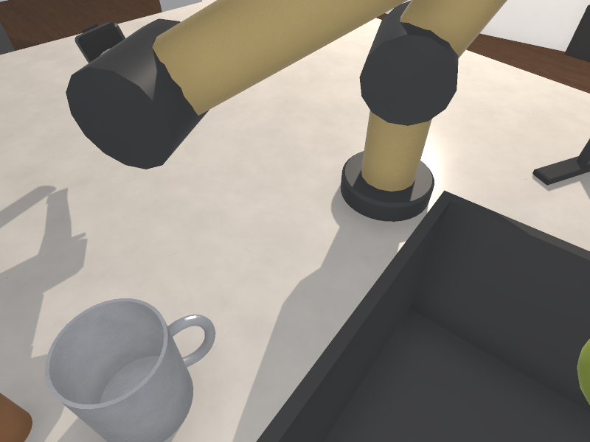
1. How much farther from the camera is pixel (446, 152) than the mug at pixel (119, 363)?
~26.1 centimetres.
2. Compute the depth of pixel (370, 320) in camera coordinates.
~27.0 centimetres.
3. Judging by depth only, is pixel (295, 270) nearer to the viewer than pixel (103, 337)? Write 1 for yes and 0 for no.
0
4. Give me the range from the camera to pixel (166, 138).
~34.0 centimetres.
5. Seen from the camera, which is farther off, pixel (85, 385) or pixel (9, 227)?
Pixel (9, 227).
